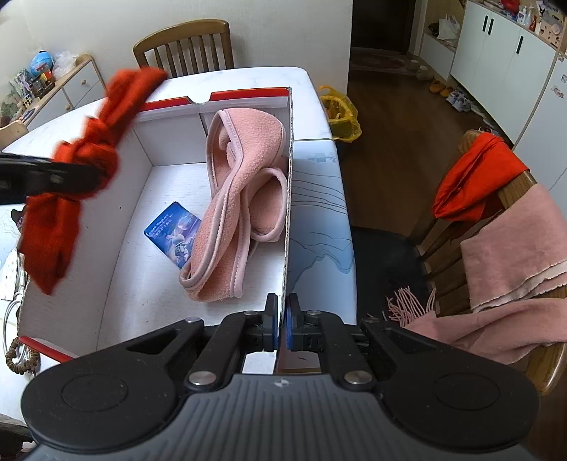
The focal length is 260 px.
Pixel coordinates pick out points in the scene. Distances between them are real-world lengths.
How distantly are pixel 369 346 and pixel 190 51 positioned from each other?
127.2 cm

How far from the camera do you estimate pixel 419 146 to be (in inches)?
52.70

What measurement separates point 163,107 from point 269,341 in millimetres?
314

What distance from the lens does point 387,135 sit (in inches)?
55.01

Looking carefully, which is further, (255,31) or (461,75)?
(461,75)

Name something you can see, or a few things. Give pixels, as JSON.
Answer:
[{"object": "glossy card", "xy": [175, 232]}, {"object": "white cardboard box", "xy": [285, 199]}]

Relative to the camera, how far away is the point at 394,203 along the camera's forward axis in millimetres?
1137

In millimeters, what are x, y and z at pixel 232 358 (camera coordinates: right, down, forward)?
(-13, 34, 64)

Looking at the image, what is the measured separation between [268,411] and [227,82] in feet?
1.820

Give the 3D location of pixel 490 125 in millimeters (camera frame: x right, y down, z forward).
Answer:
(1618, -834, 1415)

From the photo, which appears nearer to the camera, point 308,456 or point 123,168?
point 308,456

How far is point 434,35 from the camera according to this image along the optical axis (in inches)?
66.98

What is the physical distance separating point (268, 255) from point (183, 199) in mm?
139

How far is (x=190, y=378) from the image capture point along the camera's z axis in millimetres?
52

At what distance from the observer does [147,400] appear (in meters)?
0.042

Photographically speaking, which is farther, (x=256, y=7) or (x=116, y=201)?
(x=256, y=7)

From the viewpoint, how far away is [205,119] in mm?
299

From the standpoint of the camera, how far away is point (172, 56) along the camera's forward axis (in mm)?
922
